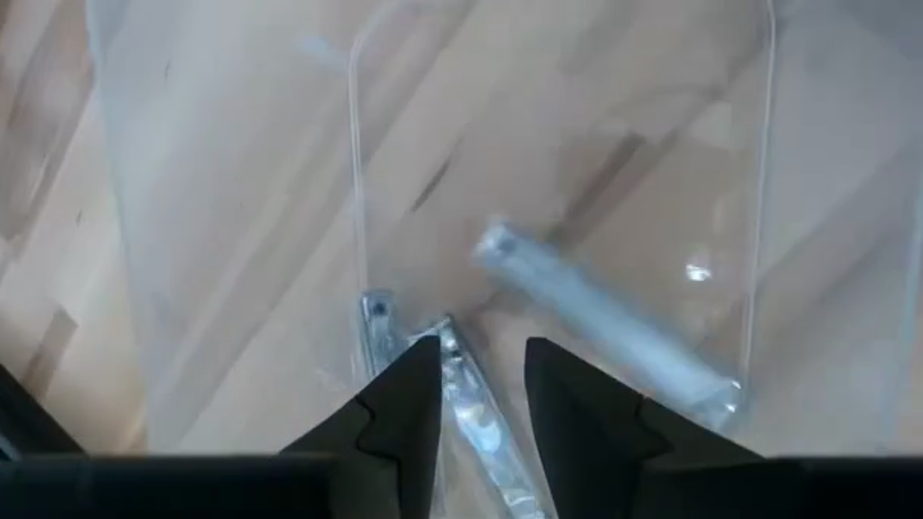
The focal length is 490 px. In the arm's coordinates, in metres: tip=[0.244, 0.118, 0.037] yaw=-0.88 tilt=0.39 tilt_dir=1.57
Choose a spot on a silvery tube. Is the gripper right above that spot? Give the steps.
Silvery tube: pixel (604, 328)
Where the gripper would land: (519, 323)
Offset right in the image ≈ 0.026 m
Offset up in the image ≈ 0.000 m
Image right, in the arm's axes = (cos(yaw), sin(yaw)) = (cos(-0.88), sin(-0.88)) = (0.637, -0.771)
Image up, in the arm's axes = (-sin(yaw), cos(yaw)) = (0.771, 0.637)
Move = offset right × image right + offset up × image up = 0.026 × (0.637, -0.771) + 0.000 × (0.771, 0.637) = (0.017, -0.020) m
Goal = tip + move = (0.244, 0.118) + (0.017, -0.020) = (0.261, 0.098) m
Length of the move = √(0.017² + (-0.020)²) = 0.026 m
Lined up (within 0.02 m)? 0.026 ≥ 0.02, so no
